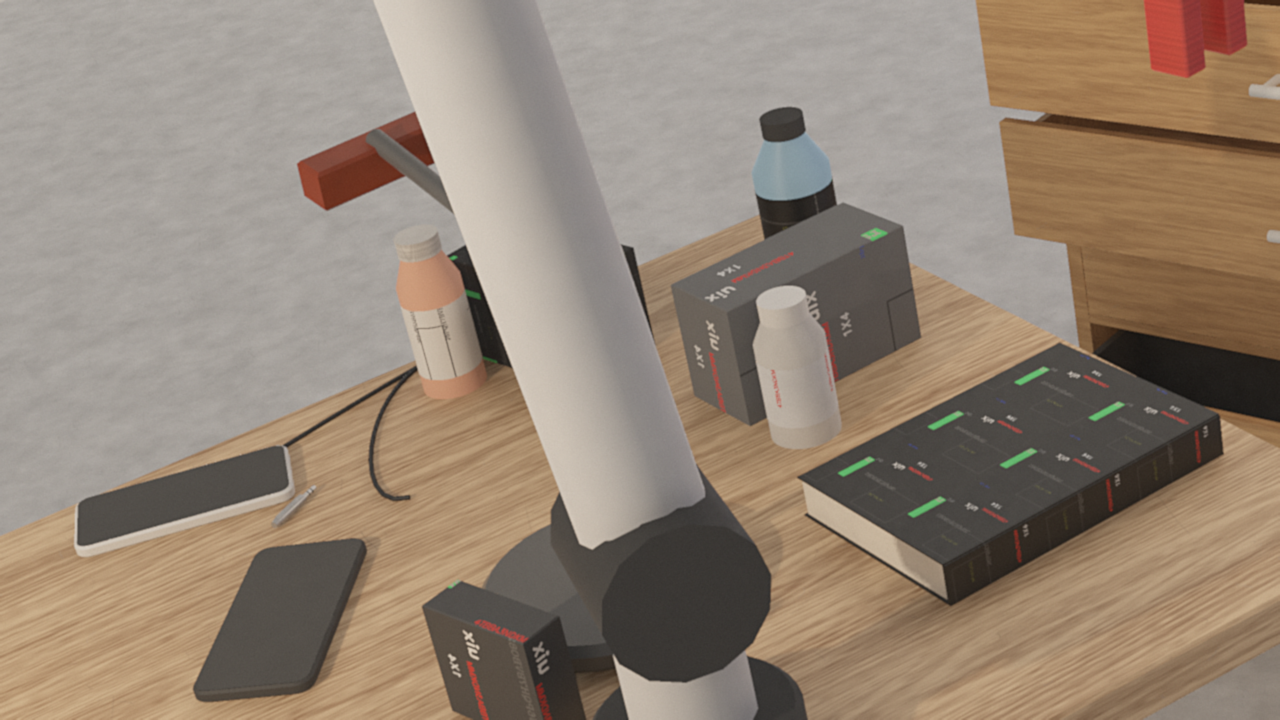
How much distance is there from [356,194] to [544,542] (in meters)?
0.229

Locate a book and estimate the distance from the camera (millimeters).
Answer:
(1009, 470), 1294 millimeters

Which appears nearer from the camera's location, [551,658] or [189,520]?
[551,658]

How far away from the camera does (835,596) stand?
126.7 centimetres

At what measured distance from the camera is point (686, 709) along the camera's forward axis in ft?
3.605

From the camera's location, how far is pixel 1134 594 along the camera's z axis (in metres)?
1.213

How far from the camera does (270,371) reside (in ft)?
11.504

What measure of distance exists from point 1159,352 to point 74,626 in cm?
147.6

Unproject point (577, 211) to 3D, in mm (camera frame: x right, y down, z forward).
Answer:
(-27, -63, 983)

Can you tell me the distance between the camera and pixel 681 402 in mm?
1496

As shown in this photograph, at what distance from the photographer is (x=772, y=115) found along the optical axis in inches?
61.62

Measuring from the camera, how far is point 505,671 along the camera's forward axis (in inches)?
46.62

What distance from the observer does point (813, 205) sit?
1.566m

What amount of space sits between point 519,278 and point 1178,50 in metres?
0.323

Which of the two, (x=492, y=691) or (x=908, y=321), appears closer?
(x=492, y=691)

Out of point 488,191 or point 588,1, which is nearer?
point 488,191

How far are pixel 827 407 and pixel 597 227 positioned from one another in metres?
0.443

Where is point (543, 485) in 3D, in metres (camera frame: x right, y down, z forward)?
(-0.060, 0.078, 1.438)

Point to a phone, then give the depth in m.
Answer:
(183, 500), 1.497 m
